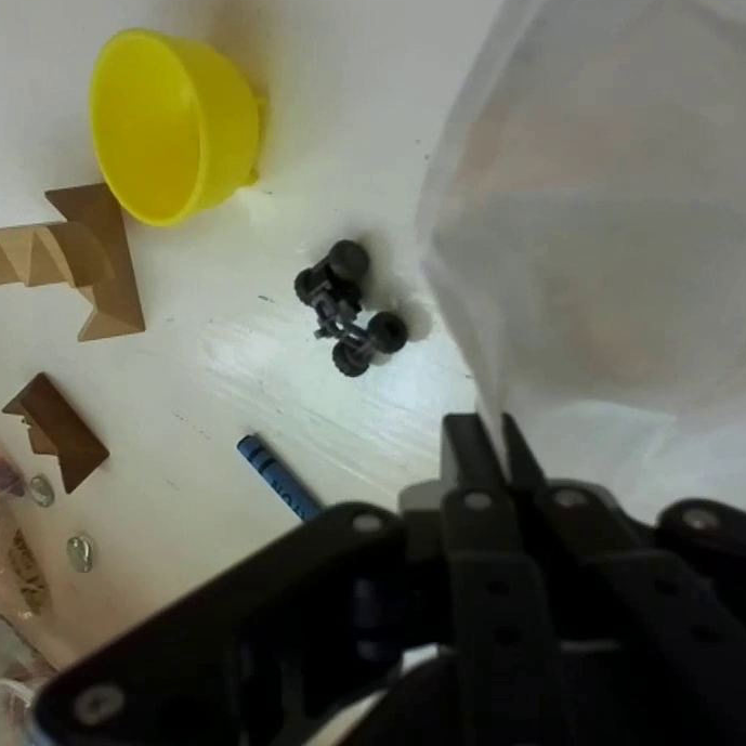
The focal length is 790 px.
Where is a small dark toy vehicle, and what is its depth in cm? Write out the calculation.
Location: (328, 282)
Edge pixels: (322, 259), (374, 354)
Span in pixels = √((374 − 322)² + (354 − 259)²) = 108 px
Physical span ≈ 3.5 cm
Distance = focal length × physical span ÷ span in pixels = 790 × 3.5 ÷ 108 = 25.6 cm
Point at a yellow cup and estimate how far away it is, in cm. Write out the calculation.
Location: (184, 89)
Edge pixels: (175, 38), (175, 224)
Span in pixels = 224 − 38 = 186 px
Physical span ≈ 5.6 cm
Distance = focal length × physical span ÷ span in pixels = 790 × 5.6 ÷ 186 = 23.8 cm
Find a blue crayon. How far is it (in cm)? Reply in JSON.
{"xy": [265, 460], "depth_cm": 31.6}
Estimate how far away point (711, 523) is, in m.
0.118
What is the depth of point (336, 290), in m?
0.249
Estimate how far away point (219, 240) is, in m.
0.300
